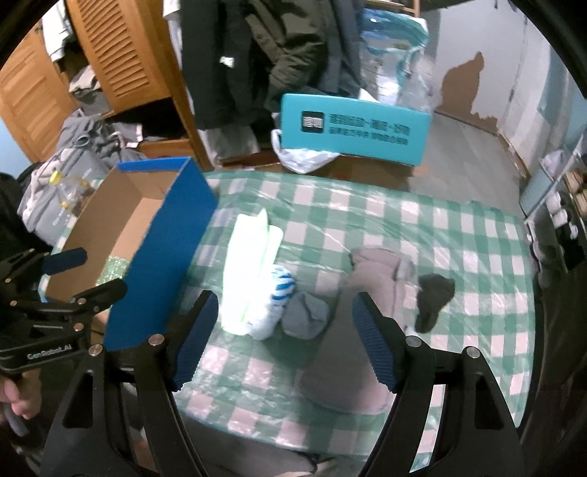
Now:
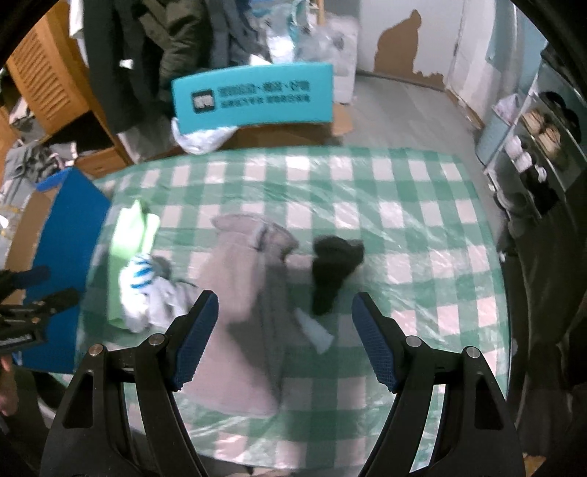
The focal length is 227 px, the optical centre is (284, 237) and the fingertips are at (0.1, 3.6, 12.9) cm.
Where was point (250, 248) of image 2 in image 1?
[390, 278]
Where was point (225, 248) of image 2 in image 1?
[369, 275]
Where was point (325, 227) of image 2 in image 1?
[427, 265]
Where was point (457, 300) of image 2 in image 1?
[504, 332]
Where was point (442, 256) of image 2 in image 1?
[499, 298]
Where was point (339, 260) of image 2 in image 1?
[442, 294]
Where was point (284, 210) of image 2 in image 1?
[398, 246]
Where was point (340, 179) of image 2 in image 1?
[439, 227]
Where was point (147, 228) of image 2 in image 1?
[269, 239]
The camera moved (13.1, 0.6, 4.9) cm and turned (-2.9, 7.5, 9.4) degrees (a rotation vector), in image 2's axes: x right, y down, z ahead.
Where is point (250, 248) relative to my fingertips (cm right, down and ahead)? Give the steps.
Same point in image 1: (390, 278)
Lens distortion: too large to triangulate
Depth ≈ 21.8 cm
Right of the camera = (x - centre x) · depth / focal length = (250 - 284) · 21.8 / 227 = -3.3 cm
Down from the camera = (y - centre y) · depth / focal length = (248 - 237) · 21.8 / 227 = 1.1 cm
Offset = (right, down, depth) - fingertips = (-3.3, 1.1, 21.8) - (0.1, 3.6, 12.9) = (-3.4, -2.5, 8.9) cm
Is that point where the fingertips would close? no
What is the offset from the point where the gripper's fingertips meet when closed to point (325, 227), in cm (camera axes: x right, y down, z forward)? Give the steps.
Same point in image 1: (427, 265)
Lens distortion: too large to triangulate
Depth ≈ 27.1 cm
Right of the camera ≈ 5.1 cm
Down from the camera ≈ -1.2 cm
Offset = (right, down, depth) - fingertips = (5.1, -1.2, 27.1) - (0.1, 3.6, 12.9) = (5.0, -4.8, 14.2) cm
Is that point where the fingertips would close? no
